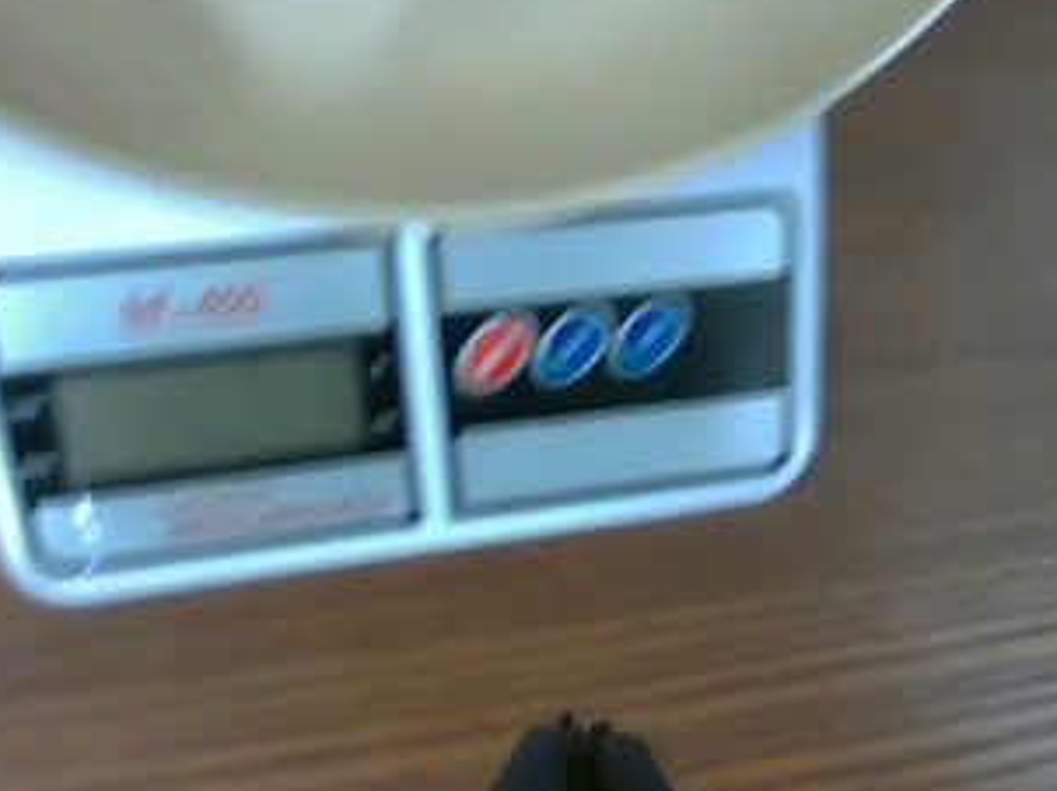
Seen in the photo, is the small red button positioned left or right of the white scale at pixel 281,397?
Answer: right
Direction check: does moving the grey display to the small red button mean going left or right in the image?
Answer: right
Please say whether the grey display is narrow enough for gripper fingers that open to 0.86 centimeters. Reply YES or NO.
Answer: NO
